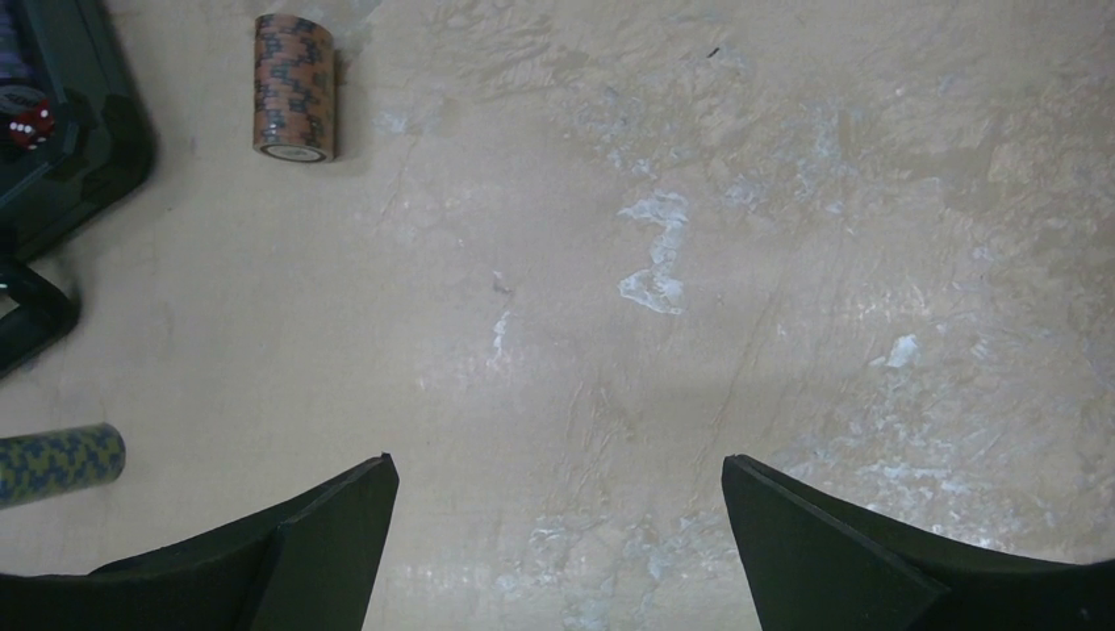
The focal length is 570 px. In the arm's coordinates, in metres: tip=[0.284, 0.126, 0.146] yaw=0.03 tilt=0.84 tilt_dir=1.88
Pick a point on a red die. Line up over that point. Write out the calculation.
Red die: at (33, 125)
Going straight down, the gripper lands at: (642, 414)
Error right in the picture ≈ -0.341 m
Error up in the picture ≈ 0.162 m
Picture right, in the arm's axes = (cos(yaw), sin(yaw)) = (cos(0.03), sin(0.03)) = (1.000, 0.030)
Picture up, in the arm's axes = (-sin(yaw), cos(yaw)) = (-0.030, 1.000)
Move = error right × picture right + error up × picture up = -0.341 × (1.000, 0.030) + 0.162 × (-0.030, 1.000) = (-0.346, 0.152) m
New position = tip + move = (0.284, 0.126) + (-0.346, 0.152) = (-0.062, 0.278) m
Distance to move = √((-0.346)² + 0.152²) = 0.378 m
Lined up to begin with (within 0.02 m)? 0.378 ≥ 0.02, so no
